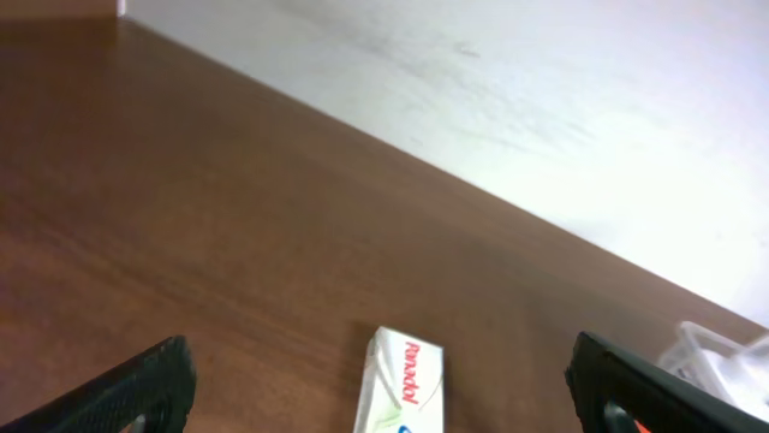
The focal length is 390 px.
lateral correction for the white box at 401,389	Right.
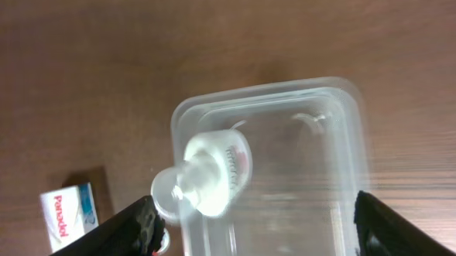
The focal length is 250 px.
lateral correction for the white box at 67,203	Left.
